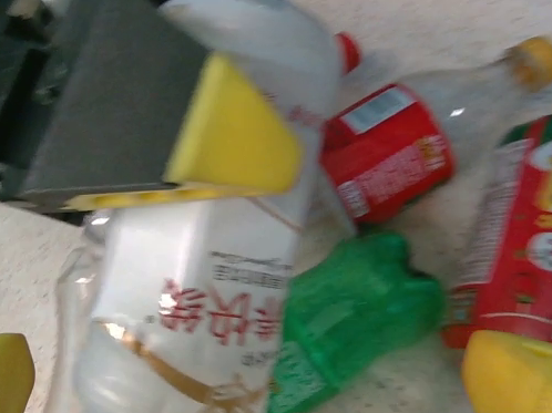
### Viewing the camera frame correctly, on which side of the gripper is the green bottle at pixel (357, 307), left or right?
right

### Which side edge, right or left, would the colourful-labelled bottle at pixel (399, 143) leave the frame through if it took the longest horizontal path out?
left

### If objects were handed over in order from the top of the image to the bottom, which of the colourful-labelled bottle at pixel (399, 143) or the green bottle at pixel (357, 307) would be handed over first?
the colourful-labelled bottle

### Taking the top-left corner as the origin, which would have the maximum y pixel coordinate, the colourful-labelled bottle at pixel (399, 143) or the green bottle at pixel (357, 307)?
the green bottle

